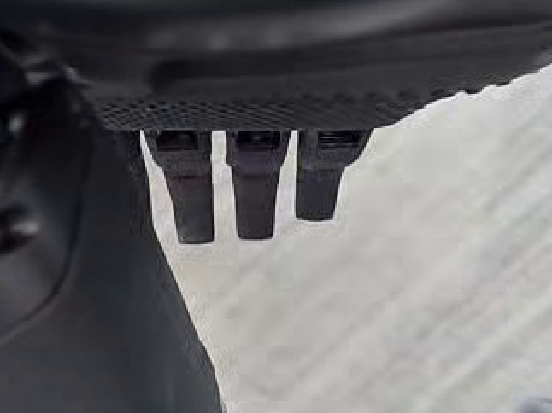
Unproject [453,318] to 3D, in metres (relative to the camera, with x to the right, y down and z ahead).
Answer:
(0.197, 0.125, 0.605)

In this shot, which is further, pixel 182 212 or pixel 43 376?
pixel 182 212

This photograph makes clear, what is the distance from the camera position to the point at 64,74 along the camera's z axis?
59 mm

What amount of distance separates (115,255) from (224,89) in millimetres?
30

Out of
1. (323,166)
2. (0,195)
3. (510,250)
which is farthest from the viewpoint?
(510,250)

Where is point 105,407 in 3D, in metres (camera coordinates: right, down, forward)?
(-0.021, 0.024, 0.062)

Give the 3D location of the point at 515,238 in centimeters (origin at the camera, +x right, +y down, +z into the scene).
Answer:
(26.7, 3.4, 60.7)

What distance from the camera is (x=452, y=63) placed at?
2.99 inches

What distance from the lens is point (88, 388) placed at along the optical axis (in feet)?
0.195

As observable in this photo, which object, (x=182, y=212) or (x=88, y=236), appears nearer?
(x=88, y=236)

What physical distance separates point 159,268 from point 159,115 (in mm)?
27

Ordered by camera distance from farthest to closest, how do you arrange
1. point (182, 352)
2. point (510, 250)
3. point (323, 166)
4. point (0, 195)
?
1. point (510, 250)
2. point (323, 166)
3. point (182, 352)
4. point (0, 195)

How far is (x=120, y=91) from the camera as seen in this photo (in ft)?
0.230

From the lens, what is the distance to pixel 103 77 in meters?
0.064

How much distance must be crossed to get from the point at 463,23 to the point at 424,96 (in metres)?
0.022

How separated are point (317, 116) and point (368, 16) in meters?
0.033

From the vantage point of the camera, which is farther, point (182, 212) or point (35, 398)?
point (182, 212)

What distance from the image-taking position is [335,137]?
0.424 ft

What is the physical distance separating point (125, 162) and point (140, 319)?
2.0 cm

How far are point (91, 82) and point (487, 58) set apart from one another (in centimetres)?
5.6

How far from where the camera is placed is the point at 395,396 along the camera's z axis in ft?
1.985

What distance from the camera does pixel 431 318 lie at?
0.609m

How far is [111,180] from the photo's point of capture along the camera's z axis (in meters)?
0.061
